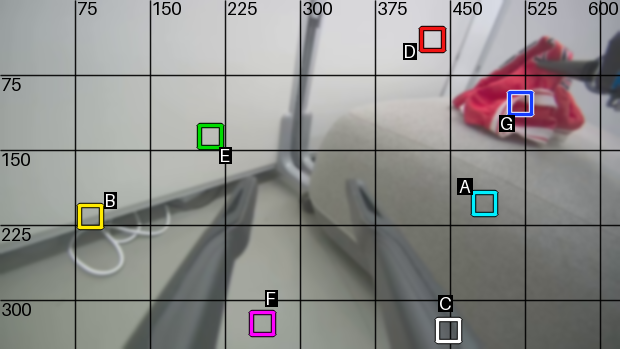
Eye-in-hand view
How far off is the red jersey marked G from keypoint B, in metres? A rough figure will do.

0.76

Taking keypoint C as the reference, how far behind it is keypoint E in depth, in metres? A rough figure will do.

0.51

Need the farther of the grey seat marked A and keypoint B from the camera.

keypoint B

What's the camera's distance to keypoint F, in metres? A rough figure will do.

0.41

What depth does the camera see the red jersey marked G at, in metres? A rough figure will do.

0.32

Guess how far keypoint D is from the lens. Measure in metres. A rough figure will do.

1.02

